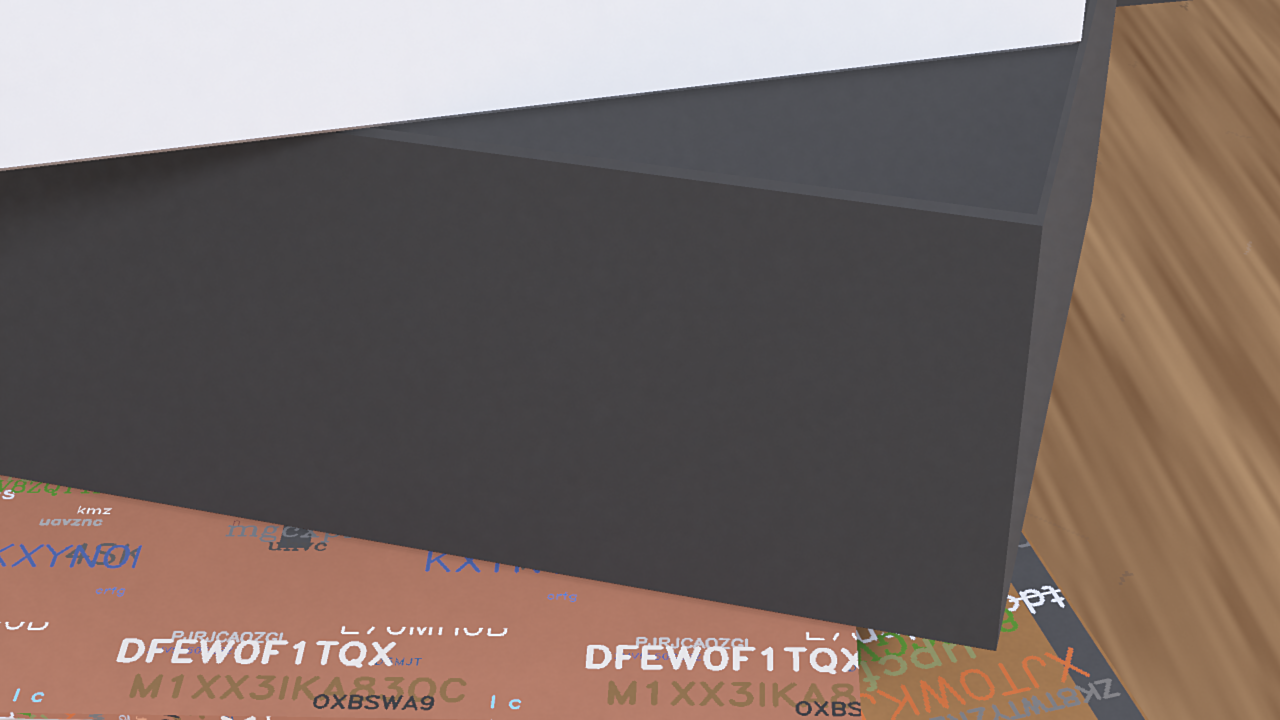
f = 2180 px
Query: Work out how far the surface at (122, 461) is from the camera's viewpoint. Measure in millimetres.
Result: About 292 mm.
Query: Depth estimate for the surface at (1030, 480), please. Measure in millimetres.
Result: Roughly 289 mm from the viewpoint.
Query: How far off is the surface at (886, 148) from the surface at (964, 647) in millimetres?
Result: Looks like 85 mm.
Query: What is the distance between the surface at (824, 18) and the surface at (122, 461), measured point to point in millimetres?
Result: Straight line: 112 mm.
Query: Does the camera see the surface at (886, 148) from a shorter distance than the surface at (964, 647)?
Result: yes
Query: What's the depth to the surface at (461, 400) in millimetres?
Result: Roughly 269 mm from the viewpoint.
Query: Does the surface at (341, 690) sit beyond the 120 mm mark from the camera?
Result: yes
